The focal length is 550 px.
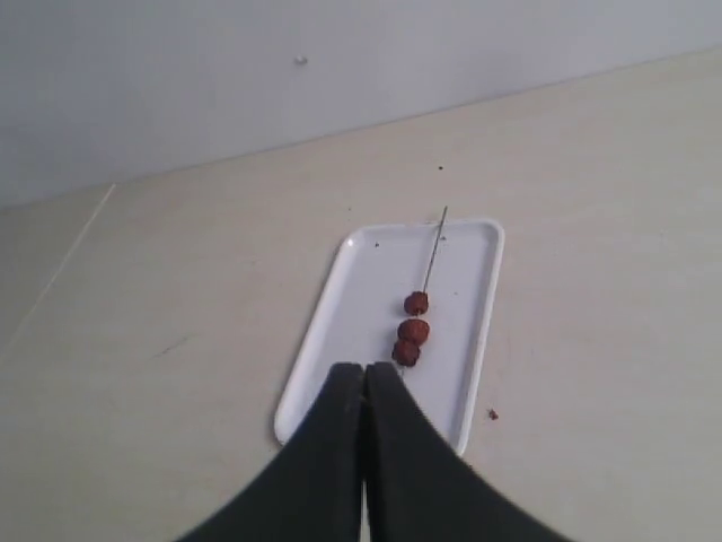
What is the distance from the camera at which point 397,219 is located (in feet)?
2.218

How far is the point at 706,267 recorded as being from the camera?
0.457 meters

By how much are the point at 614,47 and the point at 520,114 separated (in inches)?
4.84

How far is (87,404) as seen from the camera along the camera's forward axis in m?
0.703

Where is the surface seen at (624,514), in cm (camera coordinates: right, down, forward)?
(17.7, 17.7, 37.5)

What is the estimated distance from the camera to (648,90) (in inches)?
24.52

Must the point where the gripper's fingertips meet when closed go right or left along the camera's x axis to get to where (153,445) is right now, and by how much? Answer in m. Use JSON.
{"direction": "left", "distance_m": 0.223}

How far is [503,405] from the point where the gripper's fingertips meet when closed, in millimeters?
368

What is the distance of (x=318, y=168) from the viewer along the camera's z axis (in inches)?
32.87

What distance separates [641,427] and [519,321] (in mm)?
130

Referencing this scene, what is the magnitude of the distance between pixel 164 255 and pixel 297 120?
293 millimetres

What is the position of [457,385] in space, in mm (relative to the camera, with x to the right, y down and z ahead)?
(86, 120, 489)

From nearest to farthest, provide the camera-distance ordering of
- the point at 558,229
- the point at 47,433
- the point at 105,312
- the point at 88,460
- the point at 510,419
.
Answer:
the point at 510,419 < the point at 558,229 < the point at 88,460 < the point at 47,433 < the point at 105,312

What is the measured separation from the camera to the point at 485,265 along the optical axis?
1.859ft

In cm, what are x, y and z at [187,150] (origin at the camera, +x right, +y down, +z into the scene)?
(-30.4, -17.4, 99.1)

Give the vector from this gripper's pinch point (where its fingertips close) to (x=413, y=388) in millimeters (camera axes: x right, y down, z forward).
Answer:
(48, 94, 388)

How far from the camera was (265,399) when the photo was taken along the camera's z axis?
1.895 ft

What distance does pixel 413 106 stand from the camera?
2.585 ft

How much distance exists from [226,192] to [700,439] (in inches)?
28.67

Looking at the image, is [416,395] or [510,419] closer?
[510,419]

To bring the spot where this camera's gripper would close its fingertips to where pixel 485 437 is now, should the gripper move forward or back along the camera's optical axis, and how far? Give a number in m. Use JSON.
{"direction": "forward", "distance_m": 0.327}

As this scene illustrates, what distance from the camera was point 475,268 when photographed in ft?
1.873

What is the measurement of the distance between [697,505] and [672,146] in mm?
345

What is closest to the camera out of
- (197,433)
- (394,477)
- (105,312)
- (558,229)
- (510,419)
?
(394,477)

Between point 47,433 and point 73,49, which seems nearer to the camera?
point 47,433

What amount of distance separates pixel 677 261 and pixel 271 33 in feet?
1.816

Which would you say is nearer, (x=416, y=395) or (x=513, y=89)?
(x=416, y=395)
